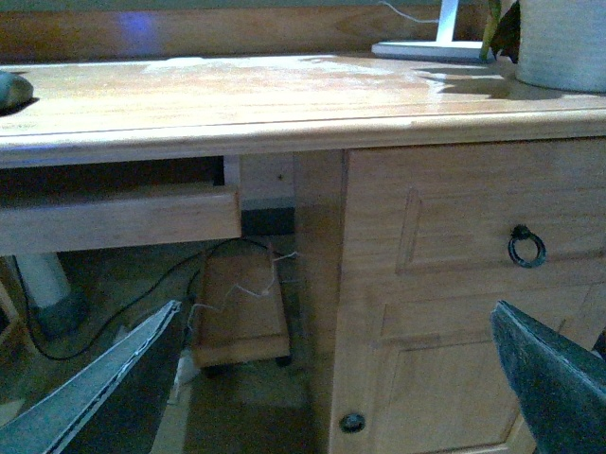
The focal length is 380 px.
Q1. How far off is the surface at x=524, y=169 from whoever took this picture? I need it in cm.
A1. About 37.0cm.

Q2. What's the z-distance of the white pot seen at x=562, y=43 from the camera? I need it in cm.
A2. About 40.2cm.

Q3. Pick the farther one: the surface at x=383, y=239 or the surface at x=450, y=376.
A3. The surface at x=450, y=376.

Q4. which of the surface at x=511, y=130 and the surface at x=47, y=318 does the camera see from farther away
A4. The surface at x=47, y=318.

